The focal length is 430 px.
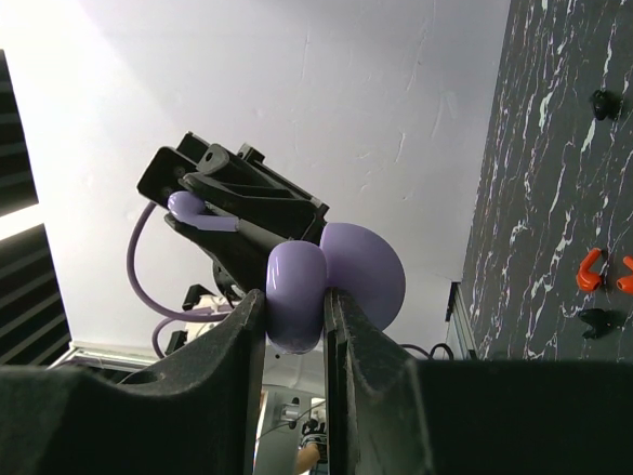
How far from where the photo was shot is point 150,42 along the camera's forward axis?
0.78 m

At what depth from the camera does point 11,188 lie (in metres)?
2.10

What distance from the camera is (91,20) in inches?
30.95

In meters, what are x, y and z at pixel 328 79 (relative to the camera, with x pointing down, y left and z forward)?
(-0.278, -0.021, 0.755)

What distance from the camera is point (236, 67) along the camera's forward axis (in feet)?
2.54

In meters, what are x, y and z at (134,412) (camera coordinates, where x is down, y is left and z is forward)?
(0.018, 0.018, 0.042)

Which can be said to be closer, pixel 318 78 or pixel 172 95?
pixel 318 78

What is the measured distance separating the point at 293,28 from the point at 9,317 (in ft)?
7.08

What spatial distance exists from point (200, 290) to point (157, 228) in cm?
44.0

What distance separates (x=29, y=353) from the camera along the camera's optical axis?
2215 millimetres

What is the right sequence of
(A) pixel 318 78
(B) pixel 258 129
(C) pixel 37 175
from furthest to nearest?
(C) pixel 37 175, (B) pixel 258 129, (A) pixel 318 78

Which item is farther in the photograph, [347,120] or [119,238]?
[119,238]

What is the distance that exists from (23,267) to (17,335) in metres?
0.35

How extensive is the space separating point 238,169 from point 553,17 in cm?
41.1

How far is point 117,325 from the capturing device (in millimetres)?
1062

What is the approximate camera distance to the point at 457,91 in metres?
0.72

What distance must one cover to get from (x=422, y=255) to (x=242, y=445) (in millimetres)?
794

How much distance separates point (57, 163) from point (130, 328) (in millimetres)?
421

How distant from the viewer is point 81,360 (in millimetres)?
1080

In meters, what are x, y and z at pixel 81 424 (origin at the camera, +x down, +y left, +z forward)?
(0.015, 0.019, 0.033)

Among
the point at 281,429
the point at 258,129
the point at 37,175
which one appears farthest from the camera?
the point at 281,429

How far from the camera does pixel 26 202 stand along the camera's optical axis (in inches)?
86.31

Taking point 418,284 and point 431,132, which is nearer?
point 431,132
